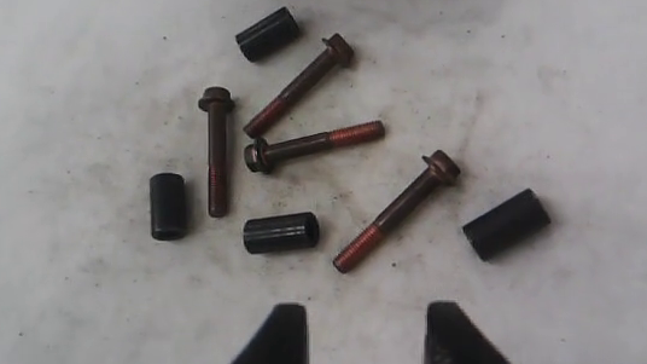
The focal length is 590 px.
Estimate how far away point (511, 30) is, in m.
0.301
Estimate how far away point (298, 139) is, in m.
0.312
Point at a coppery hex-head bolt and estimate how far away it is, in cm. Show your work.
Position in the image: (442, 172)
Edge pixels: (338, 255), (451, 159)
Span in pixels = √((451 - 338)² + (255 - 159)²) = 148 px
Actual span ≈ 7.1 cm
Distance from the camera = focal length × actual span / span in pixels = 590 × 7.1 / 148 = 28.3 cm
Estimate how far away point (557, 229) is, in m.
0.259
